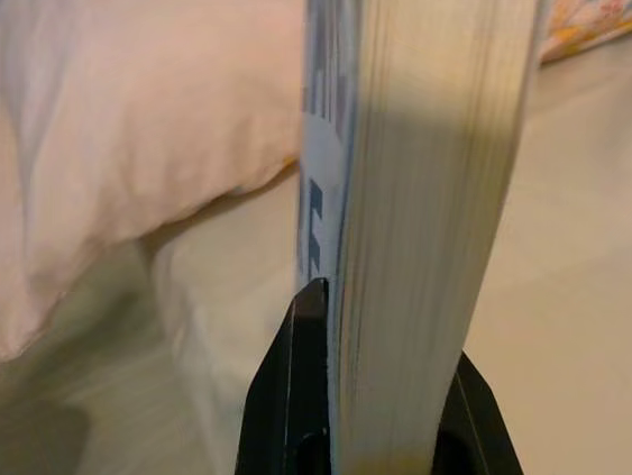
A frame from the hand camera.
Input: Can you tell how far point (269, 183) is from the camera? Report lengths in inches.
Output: 12 in
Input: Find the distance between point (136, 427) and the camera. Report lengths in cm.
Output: 79 cm
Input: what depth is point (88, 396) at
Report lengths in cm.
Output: 81 cm
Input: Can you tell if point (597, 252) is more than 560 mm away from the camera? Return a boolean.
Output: false
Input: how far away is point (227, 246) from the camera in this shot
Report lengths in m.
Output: 0.29 m
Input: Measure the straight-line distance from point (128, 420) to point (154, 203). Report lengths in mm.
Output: 669 mm
